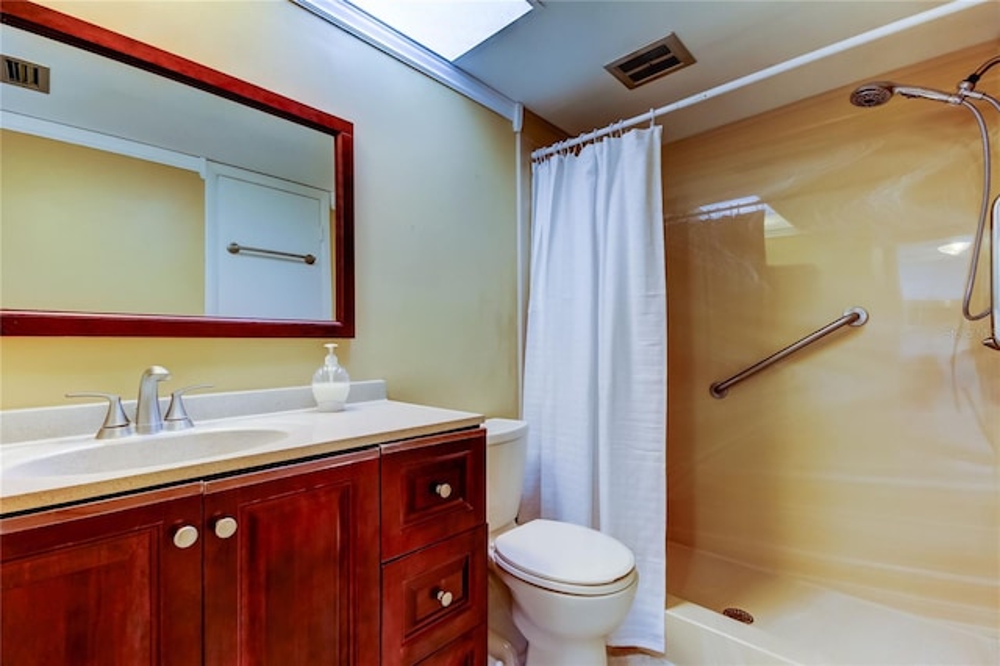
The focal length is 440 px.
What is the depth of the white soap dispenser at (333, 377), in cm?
118.0
